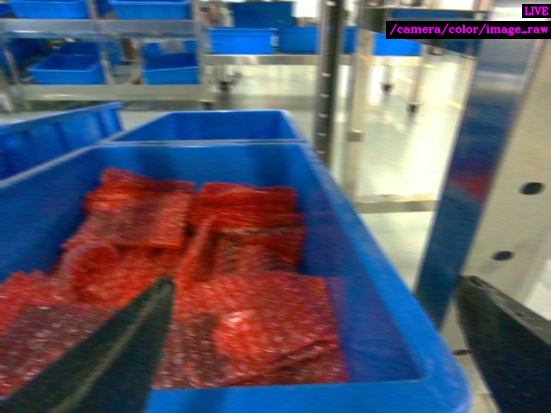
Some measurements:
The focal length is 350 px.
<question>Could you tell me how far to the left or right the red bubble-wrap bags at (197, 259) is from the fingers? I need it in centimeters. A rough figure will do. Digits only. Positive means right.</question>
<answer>-10</answer>
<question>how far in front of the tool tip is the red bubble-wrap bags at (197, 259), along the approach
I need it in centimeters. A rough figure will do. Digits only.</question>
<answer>21</answer>
